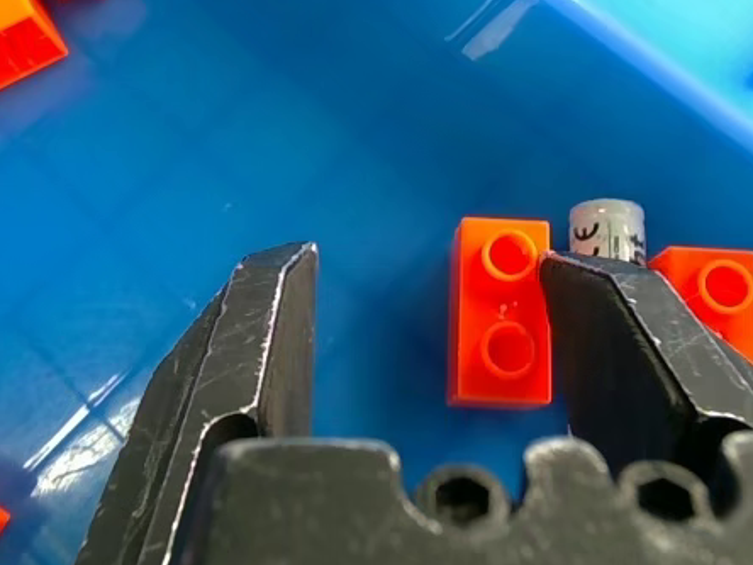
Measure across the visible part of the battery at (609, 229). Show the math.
True span ≈ 1.4 cm
Endpoints: (569, 224), (645, 234)
Span in pixels = √((645 - 569)² + (234 - 224)²) = 77 px
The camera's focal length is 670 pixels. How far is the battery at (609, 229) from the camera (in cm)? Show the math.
Distance from the camera = focal length · true span / span in pixels = 670 · 1.4 / 77 = 12.2 cm
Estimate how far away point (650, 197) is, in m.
0.138
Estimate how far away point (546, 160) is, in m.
0.141
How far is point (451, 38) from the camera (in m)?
0.149
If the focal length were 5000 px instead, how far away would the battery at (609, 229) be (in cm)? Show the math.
Distance from the camera = focal length · true span / span in pixels = 5000 · 1.4 / 77 = 90.9 cm
